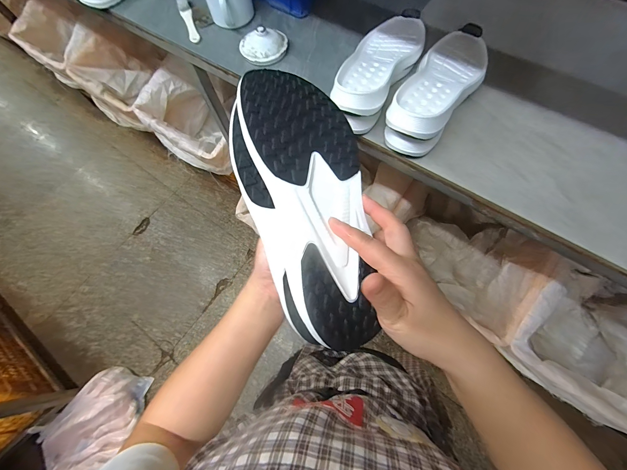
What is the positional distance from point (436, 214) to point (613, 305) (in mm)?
706

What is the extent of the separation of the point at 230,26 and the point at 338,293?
27.23 inches

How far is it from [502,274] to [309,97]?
95.8cm

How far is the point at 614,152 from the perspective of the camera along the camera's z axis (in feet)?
1.572

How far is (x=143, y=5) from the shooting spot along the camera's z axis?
0.710m

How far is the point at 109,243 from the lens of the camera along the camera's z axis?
1.556 metres

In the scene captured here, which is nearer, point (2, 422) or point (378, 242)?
point (378, 242)

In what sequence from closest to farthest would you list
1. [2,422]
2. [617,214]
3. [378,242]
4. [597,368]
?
[378,242], [617,214], [597,368], [2,422]

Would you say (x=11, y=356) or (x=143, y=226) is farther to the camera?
(x=143, y=226)

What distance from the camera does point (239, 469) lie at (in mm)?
178

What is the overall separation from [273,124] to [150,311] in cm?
153.8

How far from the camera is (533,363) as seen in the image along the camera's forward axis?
29.18 inches

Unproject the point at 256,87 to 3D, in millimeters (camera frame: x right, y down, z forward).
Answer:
(-52, -135, 257)

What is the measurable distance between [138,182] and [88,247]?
1.493 ft

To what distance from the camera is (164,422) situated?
290mm

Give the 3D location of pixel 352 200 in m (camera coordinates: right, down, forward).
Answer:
(0.037, -0.033, 0.267)

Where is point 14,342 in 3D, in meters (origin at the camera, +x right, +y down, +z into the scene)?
(-1.349, 0.484, 1.267)

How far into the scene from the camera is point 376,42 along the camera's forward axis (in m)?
0.556

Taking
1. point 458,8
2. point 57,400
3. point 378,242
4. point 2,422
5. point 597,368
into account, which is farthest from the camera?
point 57,400

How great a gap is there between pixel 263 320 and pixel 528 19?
796 millimetres

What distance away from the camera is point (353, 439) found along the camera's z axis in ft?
0.669

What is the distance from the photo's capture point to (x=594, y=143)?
48.5 cm
